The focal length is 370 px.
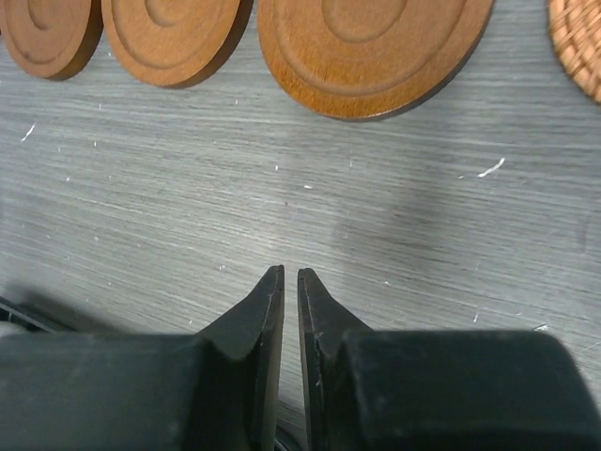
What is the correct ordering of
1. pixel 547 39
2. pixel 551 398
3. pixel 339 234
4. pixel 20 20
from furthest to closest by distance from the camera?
1. pixel 20 20
2. pixel 339 234
3. pixel 547 39
4. pixel 551 398

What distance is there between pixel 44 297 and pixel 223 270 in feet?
0.648

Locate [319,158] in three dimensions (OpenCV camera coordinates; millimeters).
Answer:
(13, -37, 194)

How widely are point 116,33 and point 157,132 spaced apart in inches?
2.60

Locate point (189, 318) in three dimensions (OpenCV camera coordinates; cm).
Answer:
(-7.1, 6.0, 24.6)

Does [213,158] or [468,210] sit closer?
[468,210]

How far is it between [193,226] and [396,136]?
135mm

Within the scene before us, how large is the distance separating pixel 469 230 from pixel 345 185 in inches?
2.46

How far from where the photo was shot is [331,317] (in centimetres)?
9.1

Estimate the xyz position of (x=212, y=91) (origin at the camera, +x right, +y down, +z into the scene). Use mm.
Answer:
(-49, -82, 218)

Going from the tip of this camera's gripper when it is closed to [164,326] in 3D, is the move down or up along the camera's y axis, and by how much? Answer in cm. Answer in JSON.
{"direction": "down", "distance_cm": 5.0}

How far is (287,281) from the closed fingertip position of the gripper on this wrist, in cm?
6.2

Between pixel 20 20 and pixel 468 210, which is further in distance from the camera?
pixel 20 20

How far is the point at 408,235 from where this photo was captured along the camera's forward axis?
0.178 meters

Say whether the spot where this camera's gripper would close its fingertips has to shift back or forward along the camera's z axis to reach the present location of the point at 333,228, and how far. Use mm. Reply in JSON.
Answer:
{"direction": "forward", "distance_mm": 45}

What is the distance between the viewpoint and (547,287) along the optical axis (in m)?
0.155

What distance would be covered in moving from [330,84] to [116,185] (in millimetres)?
172

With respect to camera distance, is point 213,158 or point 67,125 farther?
point 67,125

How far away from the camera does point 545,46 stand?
147 millimetres

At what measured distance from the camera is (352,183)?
18.8 centimetres

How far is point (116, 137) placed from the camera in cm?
25.7

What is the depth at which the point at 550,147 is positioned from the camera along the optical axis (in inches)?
5.88

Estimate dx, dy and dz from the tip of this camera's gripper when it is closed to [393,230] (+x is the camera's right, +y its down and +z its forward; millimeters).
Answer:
(50, -17, 32)

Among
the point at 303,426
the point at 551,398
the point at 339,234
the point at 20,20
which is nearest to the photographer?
the point at 551,398

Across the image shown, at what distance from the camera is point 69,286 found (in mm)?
300

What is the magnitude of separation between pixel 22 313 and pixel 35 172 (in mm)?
115

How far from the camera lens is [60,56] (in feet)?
0.849
